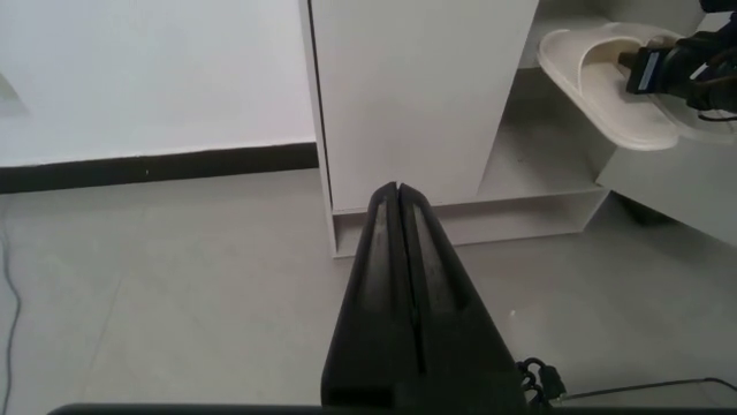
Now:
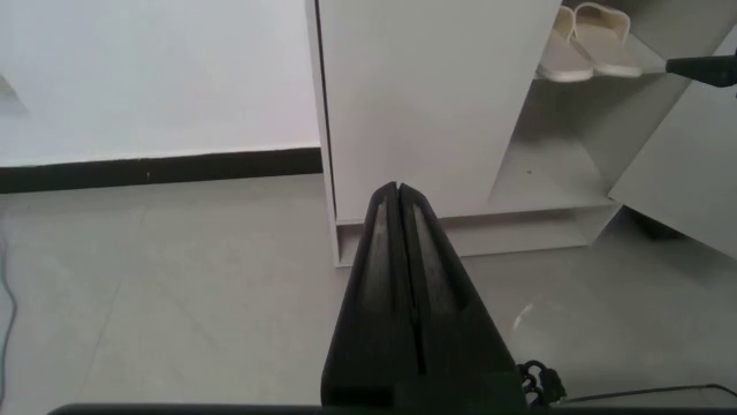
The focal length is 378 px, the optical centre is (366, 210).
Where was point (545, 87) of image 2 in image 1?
[531, 75]
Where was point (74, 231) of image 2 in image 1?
[74, 229]
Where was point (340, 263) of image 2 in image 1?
[337, 254]
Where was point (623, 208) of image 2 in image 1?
[611, 193]
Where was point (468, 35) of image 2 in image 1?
[453, 24]
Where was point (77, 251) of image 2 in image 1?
[78, 249]
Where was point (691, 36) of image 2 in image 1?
[669, 24]
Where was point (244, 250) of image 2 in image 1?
[243, 244]
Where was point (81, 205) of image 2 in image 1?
[81, 204]
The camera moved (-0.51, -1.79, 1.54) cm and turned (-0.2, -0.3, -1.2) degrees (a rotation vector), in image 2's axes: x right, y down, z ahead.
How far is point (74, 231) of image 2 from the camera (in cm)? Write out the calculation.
Same point in image 1: (74, 229)
Lens distortion: small
With the camera's turn undone = (74, 229) rotated by (0.2, 0.3, 1.2) degrees = (77, 222)
Shift in y = 222 - 231 = -9 px, too small to triangulate
Depth by eye ≈ 73.0 cm
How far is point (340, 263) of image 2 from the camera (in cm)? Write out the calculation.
Same point in image 1: (337, 254)
Lens distortion: small
With the camera's turn undone = (337, 254) rotated by (0.2, 0.3, 1.2) degrees = (338, 252)
Shift in y = 252 - 263 = -11 px
Pixels from centre = 252 - 210 = 42 px
Depth = (focal length * move down - pixels from centre * move ahead) / shift = (378 * (-1.79) - 42 * 1.54) / (-11) = (-676.62 - 64.68) / (-11) = -741.3 / (-11) = 67.4 cm
